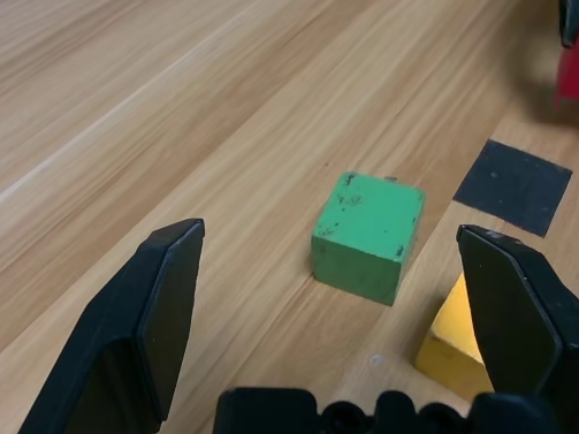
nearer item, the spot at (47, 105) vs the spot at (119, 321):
spot at (119, 321)
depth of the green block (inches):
7
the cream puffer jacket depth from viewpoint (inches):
Not in frame.
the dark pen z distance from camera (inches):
No dark pen in view.
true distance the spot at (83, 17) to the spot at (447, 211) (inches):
14
